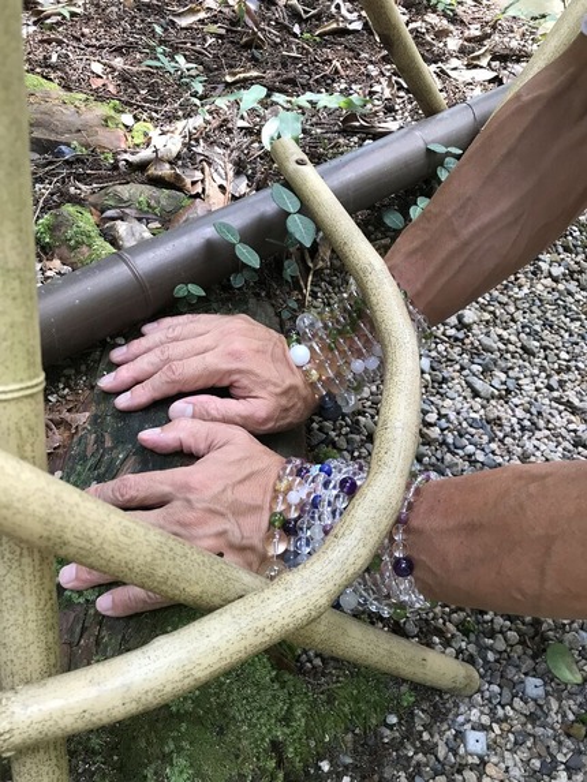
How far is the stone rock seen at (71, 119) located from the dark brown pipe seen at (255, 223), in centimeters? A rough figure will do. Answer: 25
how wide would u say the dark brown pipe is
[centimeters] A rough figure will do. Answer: 5
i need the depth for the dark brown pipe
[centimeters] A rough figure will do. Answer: 109
